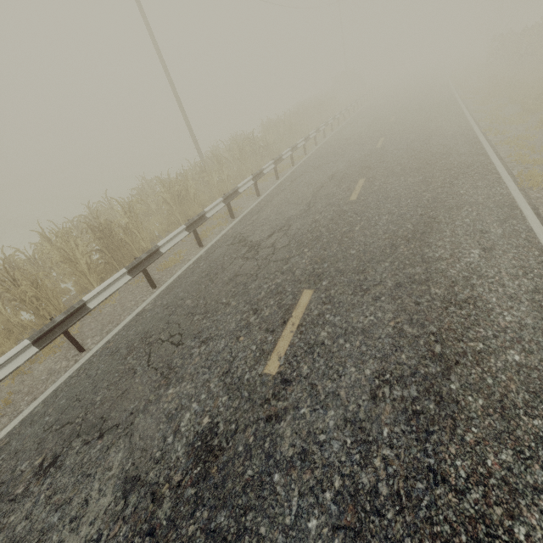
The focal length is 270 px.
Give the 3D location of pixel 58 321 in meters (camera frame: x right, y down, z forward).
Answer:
(-3.71, 0.87, 4.74)

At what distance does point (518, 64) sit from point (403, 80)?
884 inches

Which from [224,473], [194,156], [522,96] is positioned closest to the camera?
[224,473]

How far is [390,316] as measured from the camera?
394 cm

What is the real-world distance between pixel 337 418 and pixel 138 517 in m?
2.17

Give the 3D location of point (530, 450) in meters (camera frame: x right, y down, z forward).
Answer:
(2.28, 1.58, 2.39)

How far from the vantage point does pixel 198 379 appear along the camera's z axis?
12.5 ft

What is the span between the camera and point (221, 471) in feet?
9.11

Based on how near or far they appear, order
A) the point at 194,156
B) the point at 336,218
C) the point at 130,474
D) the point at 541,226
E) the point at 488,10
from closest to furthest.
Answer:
the point at 130,474 → the point at 541,226 → the point at 336,218 → the point at 194,156 → the point at 488,10

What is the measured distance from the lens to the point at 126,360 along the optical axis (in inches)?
181

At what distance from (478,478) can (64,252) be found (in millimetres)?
9082

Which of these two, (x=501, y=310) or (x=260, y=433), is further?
(x=501, y=310)

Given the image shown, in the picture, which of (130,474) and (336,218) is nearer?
(130,474)

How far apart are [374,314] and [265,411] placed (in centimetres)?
207

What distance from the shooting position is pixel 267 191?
1087 centimetres

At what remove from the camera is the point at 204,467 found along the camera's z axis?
284cm

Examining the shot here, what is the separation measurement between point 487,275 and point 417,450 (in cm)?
306

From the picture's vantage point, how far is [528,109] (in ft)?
38.8

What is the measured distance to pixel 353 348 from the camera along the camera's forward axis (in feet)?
12.0

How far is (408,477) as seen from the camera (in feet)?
7.91

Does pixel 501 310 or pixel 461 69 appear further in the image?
pixel 461 69

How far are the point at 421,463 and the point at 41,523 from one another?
385 centimetres

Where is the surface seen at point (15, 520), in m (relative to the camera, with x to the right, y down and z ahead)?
(-2.73, 2.66, 2.90)
